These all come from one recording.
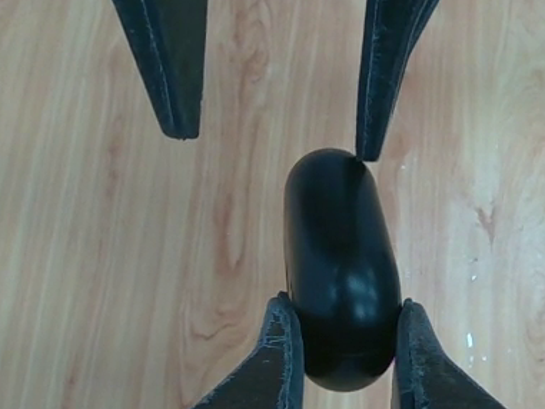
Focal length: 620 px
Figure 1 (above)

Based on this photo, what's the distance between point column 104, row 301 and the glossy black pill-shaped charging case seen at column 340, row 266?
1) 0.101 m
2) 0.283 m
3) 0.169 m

2)

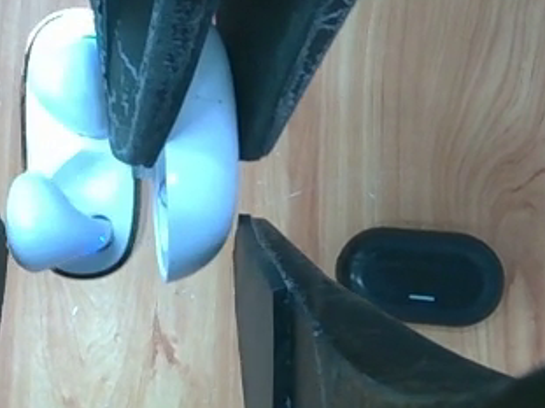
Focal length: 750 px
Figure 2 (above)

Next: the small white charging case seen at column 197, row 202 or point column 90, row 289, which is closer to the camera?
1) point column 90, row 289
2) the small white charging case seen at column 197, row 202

2)

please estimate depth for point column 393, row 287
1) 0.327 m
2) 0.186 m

1)

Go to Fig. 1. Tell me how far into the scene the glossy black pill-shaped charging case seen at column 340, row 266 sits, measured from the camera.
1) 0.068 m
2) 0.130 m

2)

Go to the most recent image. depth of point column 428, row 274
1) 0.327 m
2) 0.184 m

1)

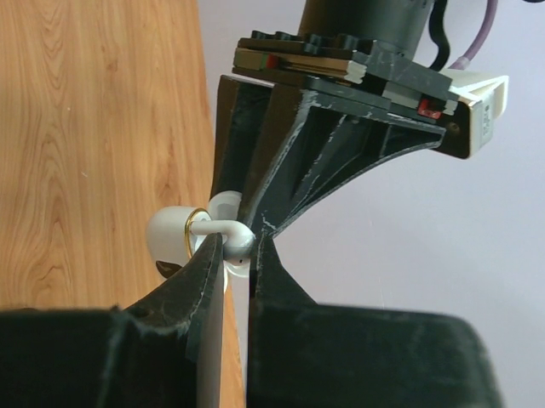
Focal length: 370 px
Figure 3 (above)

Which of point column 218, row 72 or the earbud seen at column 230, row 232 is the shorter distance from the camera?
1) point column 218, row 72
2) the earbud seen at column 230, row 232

2)

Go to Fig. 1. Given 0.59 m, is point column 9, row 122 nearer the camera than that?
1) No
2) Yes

2)

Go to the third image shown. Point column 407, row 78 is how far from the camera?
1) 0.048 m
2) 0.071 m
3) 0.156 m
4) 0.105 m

3)

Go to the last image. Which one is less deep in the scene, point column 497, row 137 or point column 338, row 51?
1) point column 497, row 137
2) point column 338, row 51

2)

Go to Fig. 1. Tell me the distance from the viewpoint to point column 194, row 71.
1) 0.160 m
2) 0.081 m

1)

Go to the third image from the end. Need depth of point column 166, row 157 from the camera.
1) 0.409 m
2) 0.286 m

1)

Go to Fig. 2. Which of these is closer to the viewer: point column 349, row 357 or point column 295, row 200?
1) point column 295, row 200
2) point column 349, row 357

2)

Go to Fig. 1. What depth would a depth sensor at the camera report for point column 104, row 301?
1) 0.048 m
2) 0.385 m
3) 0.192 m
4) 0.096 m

2)

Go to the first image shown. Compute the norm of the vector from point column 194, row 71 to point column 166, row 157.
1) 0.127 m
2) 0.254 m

2)

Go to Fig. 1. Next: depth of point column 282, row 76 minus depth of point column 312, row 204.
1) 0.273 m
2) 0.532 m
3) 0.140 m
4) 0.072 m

1)

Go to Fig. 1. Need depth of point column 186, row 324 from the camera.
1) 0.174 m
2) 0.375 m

2)

